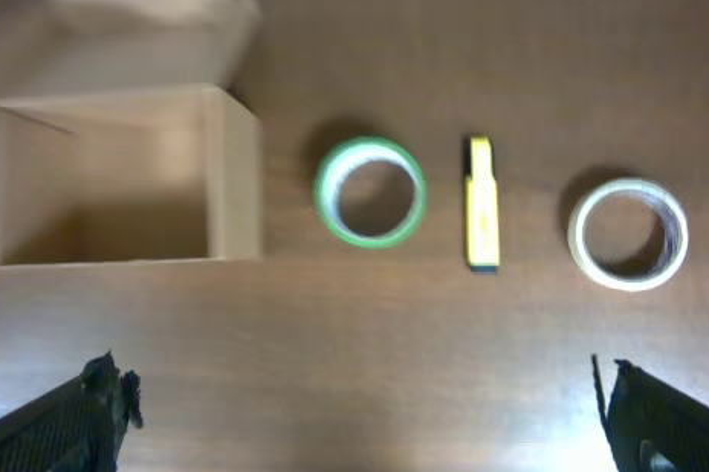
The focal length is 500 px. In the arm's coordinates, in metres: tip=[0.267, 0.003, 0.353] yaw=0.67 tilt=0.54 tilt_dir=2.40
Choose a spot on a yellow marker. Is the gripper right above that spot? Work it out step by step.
Yellow marker: at (480, 174)
Going straight down, the gripper lands at: (405, 289)
Offset right in the picture ≈ 0.066 m
Offset up in the picture ≈ 0.101 m
Picture right, in the arm's axes = (cos(yaw), sin(yaw)) = (cos(0.67), sin(0.67)) = (0.784, 0.621)
Picture up, in the arm's axes = (-sin(yaw), cos(yaw)) = (-0.621, 0.784)
Move = offset right * picture right + offset up * picture up = 0.066 * (0.784, 0.621) + 0.101 * (-0.621, 0.784) = (-0.011, 0.120) m
New position = tip + move = (0.267, 0.003) + (-0.011, 0.120) = (0.256, 0.123) m
Length of the move = sqrt((-0.011)^2 + 0.120^2) = 0.121 m
Lined up (within 0.02 m)? 0.121 >= 0.02, so no
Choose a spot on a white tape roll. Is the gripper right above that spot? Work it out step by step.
White tape roll: at (636, 188)
Going straight down, the gripper lands at: (405, 289)
Offset right in the picture ≈ 0.195 m
Offset up in the picture ≈ 0.088 m
Picture right, in the arm's axes = (cos(yaw), sin(yaw)) = (cos(0.67), sin(0.67)) = (0.784, 0.621)
Picture up, in the arm's axes = (-sin(yaw), cos(yaw)) = (-0.621, 0.784)
Move = offset right * picture right + offset up * picture up = 0.195 * (0.784, 0.621) + 0.088 * (-0.621, 0.784) = (0.098, 0.190) m
New position = tip + move = (0.267, 0.003) + (0.098, 0.190) = (0.365, 0.193) m
Length of the move = sqrt(0.098^2 + 0.190^2) = 0.214 m
Lined up (within 0.02 m)? 0.214 >= 0.02, so no
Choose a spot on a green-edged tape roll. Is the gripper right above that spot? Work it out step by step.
Green-edged tape roll: at (364, 150)
Going straight down, the gripper lands at: (405, 289)
Offset right in the picture ≈ -0.034 m
Offset up in the picture ≈ 0.119 m
Picture right, in the arm's axes = (cos(yaw), sin(yaw)) = (cos(0.67), sin(0.67)) = (0.784, 0.621)
Picture up, in the arm's axes = (-sin(yaw), cos(yaw)) = (-0.621, 0.784)
Move = offset right * picture right + offset up * picture up = -0.034 * (0.784, 0.621) + 0.119 * (-0.621, 0.784) = (-0.101, 0.072) m
New position = tip + move = (0.267, 0.003) + (-0.101, 0.072) = (0.166, 0.075) m
Length of the move = sqrt((-0.101)^2 + 0.072^2) = 0.124 m
Lined up (within 0.02 m)? 0.124 >= 0.02, so no
